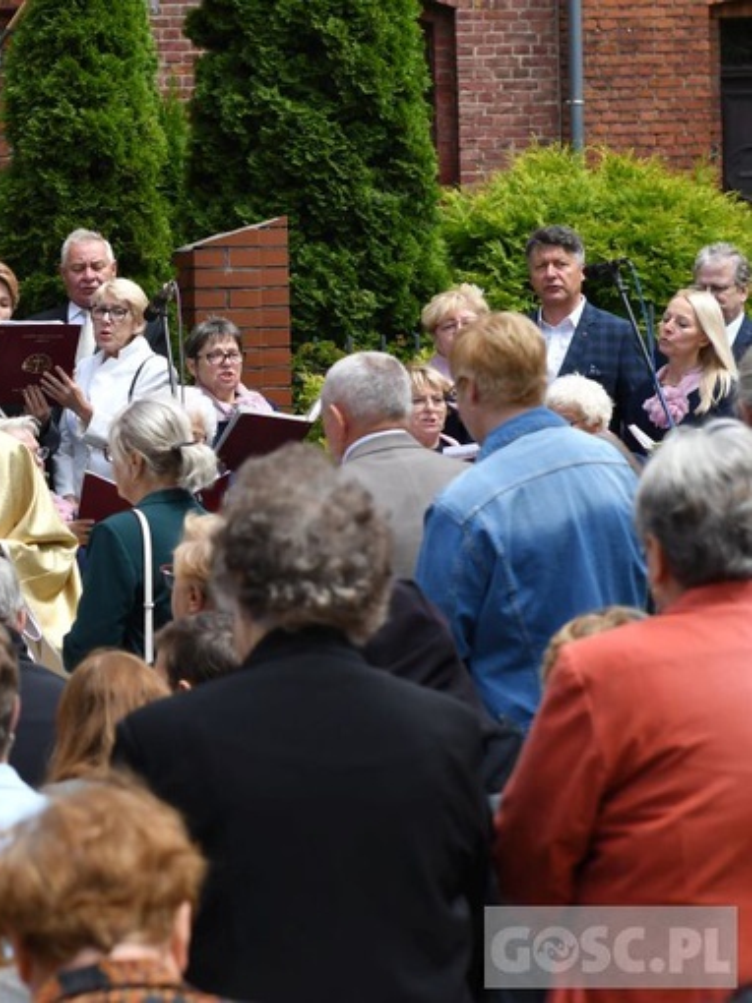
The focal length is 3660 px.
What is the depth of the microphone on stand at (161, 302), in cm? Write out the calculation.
Opposite edges: (147, 315), (178, 288)
True size ~ 16.7 cm
Size in the image = sqrt((178 - 147)**2 + (315 - 288)**2) = 41 px
Depth = focal length * true size / size in the image = 3660 * 16.7 / 41 = 1490.8 cm
